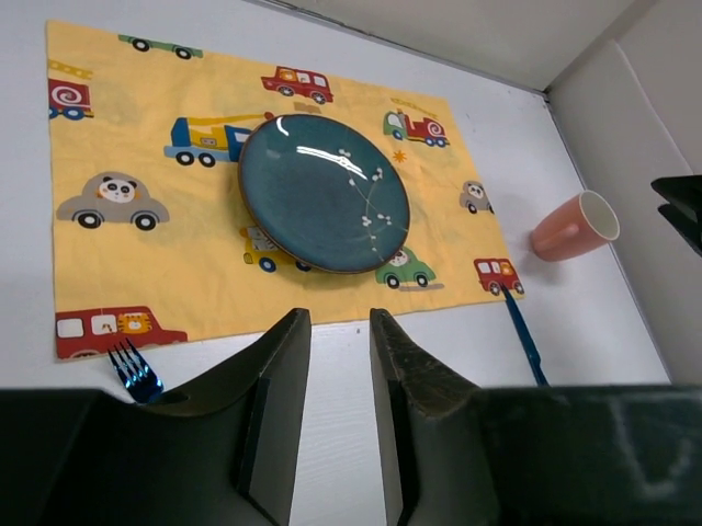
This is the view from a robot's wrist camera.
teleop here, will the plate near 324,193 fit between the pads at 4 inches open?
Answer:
No
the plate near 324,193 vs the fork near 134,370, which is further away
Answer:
The plate
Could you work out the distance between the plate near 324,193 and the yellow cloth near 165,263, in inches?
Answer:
7.8 inches
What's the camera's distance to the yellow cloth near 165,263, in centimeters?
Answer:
39.7 centimeters
